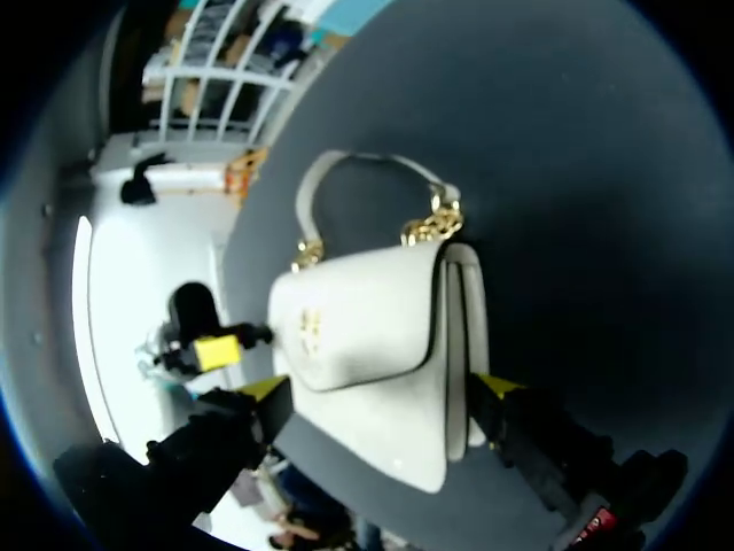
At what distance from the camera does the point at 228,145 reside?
8.294 ft

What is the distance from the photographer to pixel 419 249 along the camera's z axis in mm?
107

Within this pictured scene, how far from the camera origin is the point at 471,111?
11.9cm

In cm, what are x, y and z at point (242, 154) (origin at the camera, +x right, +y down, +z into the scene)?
(-199.8, -192.8, 279.1)

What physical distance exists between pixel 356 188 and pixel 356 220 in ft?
0.10

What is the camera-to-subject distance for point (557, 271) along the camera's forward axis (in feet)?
0.33

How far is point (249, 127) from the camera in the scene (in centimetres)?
271.6

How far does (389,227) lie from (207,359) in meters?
0.19

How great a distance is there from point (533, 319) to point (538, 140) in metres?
0.10

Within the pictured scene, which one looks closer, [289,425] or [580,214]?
[580,214]

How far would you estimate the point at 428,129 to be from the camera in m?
0.14

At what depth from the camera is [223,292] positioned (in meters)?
2.24

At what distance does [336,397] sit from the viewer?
14.9 cm

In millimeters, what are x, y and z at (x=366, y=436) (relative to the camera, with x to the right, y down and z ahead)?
(-8, 94, 131)

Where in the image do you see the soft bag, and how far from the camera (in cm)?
(367, 346), 12.3 cm

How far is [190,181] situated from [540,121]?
3.52 m

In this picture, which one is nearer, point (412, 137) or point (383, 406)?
point (383, 406)

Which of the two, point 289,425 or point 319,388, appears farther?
point 289,425
